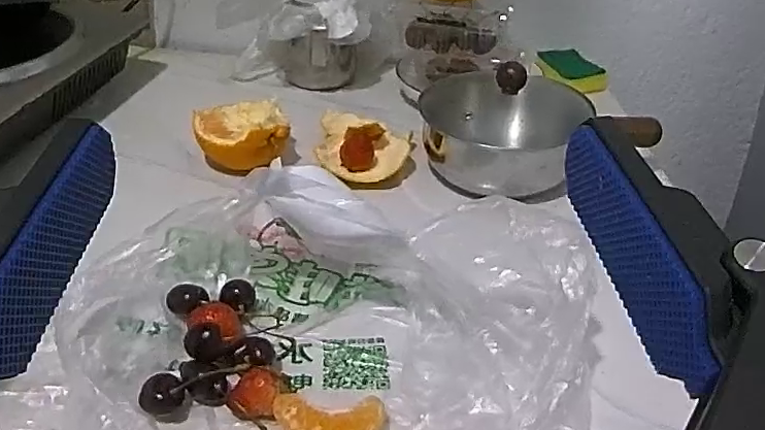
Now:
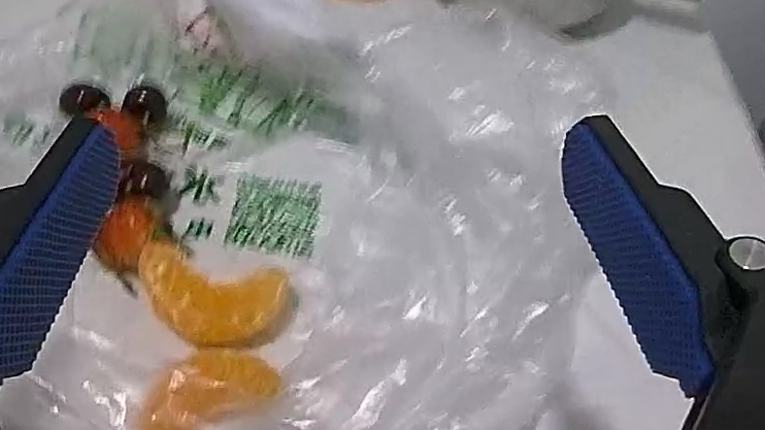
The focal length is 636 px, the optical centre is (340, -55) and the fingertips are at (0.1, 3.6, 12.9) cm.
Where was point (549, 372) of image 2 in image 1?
out of view
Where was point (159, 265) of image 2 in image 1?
[291, 408]
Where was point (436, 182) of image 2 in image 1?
[472, 322]
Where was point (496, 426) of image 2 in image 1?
out of view
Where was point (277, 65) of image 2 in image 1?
[334, 256]
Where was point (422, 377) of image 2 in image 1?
out of view
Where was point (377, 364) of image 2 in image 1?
out of view
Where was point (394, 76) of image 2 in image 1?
[431, 254]
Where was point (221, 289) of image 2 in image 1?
[339, 417]
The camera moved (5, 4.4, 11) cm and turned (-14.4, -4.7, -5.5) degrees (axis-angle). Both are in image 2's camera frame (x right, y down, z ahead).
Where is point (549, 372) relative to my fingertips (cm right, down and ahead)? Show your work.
Match in image 1: out of view, so can't triangulate
Estimated depth ≈ 18.2 cm
Right of the camera ≈ 7.5 cm
Down from the camera ≈ 15.4 cm
Offset = (right, down, depth) − fingertips = (7.5, 15.4, 18.2) − (0.1, 3.6, 12.9) = (7.4, 11.8, 5.3) cm
Would closing now pinch that exact spot? no
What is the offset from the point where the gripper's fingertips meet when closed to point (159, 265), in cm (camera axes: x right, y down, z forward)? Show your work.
Match in image 1: (291, 408)
Lens distortion: significant, but it mostly cancels in the depth
Without the rotation = (291, 408) rotated by (14.4, 4.7, 5.5) degrees = (315, 193)
Parallax in x = 315 − 159 = 156 px
Pixels from centre = 315 − 340 = -25 px
Depth = (focal length × move right − pixels from centre × move ahead) ÷ parallax = (636 × 5 − (-25) × 11) ÷ 156 = (3180 − (-275)) ÷ 156 = 3455 ÷ 156 = 22.1 cm
Right of the camera ≈ -7.2 cm
Down from the camera ≈ 12.6 cm
Offset = (right, down, depth) − fingertips = (-7.2, 12.6, 22.1) − (0.1, 3.6, 12.9) = (-7.3, 9.0, 9.2) cm
Would closing now pinch that exact spot? no
